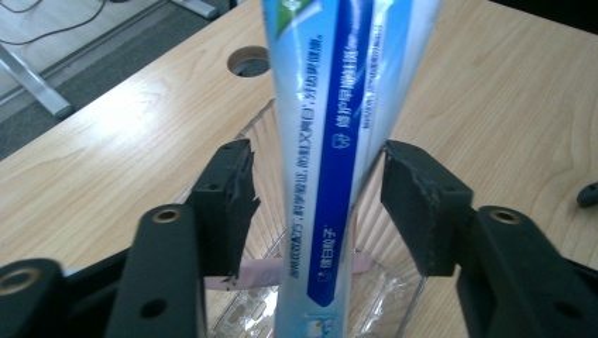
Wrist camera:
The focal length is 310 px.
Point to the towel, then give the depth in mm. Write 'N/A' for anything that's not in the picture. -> N/A
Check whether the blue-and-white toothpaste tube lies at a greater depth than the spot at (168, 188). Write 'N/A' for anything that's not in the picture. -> No
